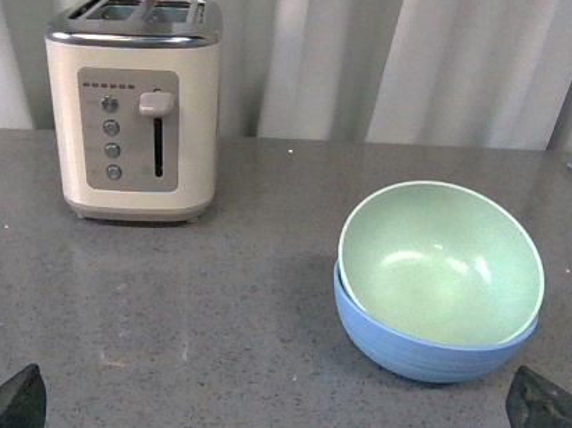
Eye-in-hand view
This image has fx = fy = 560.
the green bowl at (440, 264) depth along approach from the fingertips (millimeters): 295
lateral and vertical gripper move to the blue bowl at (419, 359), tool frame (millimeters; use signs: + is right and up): +113, -147
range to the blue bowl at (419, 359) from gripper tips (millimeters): 263
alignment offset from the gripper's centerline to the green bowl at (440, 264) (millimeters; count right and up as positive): +163, -142
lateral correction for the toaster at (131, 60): left
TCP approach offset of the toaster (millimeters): 395
